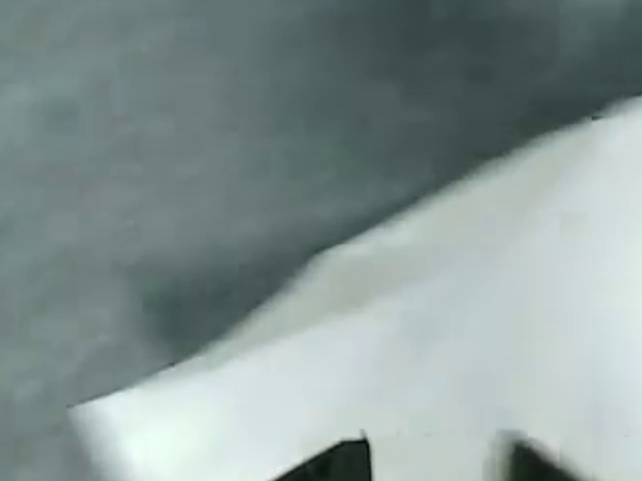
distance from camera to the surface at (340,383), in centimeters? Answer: approximately 21.8 centimeters
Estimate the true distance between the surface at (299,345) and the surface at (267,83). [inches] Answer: approximately 2.5 inches
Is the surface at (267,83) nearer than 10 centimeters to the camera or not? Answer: no
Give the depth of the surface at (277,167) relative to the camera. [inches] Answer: approximately 8.7 inches
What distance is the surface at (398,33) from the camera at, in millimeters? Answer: approximately 218 millimeters
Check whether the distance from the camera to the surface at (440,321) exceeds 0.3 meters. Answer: no
